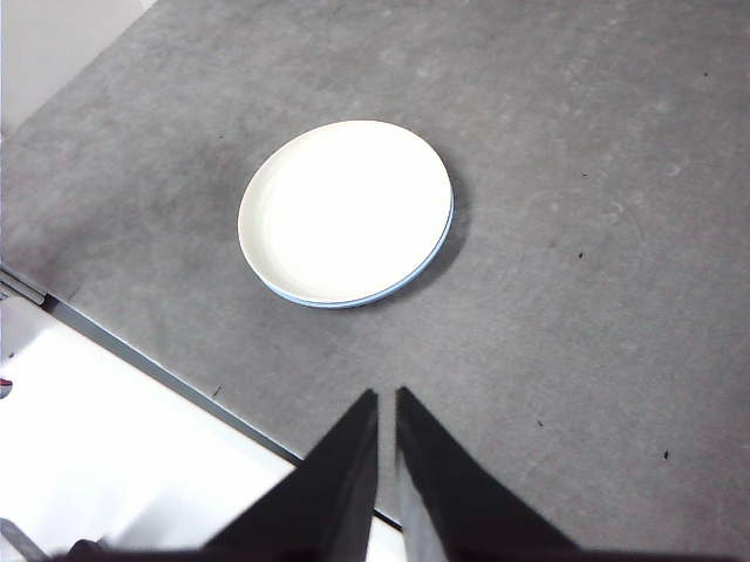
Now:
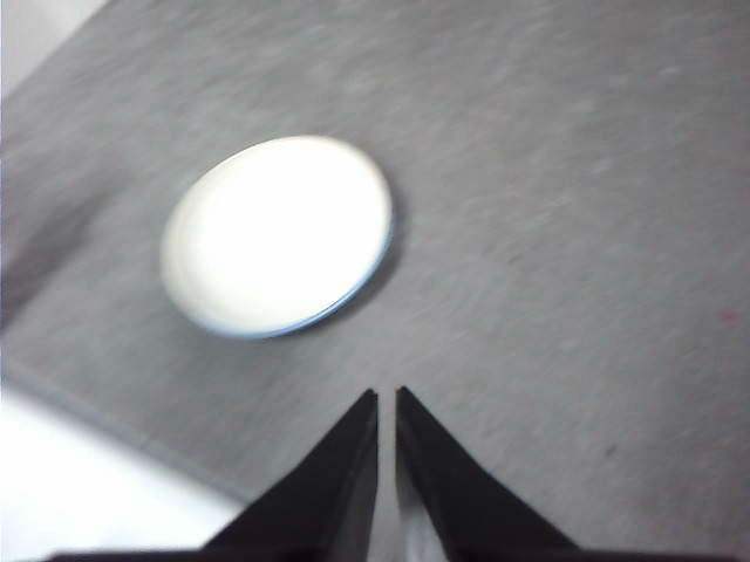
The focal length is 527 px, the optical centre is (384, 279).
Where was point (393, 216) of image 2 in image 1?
[455, 204]
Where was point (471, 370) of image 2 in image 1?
[528, 362]
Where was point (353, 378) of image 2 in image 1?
[409, 358]
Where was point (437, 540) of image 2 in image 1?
on the gripper
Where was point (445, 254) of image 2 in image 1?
[509, 245]
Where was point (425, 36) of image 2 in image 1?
[502, 26]
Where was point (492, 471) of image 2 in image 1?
[543, 461]
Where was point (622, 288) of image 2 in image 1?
[690, 293]
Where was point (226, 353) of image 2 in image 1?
[287, 323]
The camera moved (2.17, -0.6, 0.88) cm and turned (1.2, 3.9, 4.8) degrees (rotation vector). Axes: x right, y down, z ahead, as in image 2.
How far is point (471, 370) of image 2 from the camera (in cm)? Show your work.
Same point in image 1: (528, 362)
Lens distortion: small
Corrected for the turn = (528, 362) rotated by (-1.2, -3.9, -4.8) degrees = (497, 361)
Shift in x = 497 - 471 = 26 px
Pixels from centre = 497 - 384 = 113 px
Depth = (focal length * move right - pixels from centre * move ahead) / shift = (527 * 2.17 - 113 * 0.88) / 26 = (1143.59 - 99.44) / 26 = 1044.15 / 26 = 40.2 cm
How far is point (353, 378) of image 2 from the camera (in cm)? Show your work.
Same point in image 1: (409, 358)
Lens distortion: small
Corrected for the turn = (409, 358) rotated by (-1.2, -3.9, -4.8) degrees = (380, 368)
Shift in x = 380 - 353 = 27 px
Pixels from centre = 380 - 384 = -4 px
Depth = (focal length * move right - pixels from centre * move ahead) / shift = (527 * 2.17 - (-4) * 0.88) / 27 = (1143.59 - (-3.52)) / 27 = 1147.11 / 27 = 42.5 cm
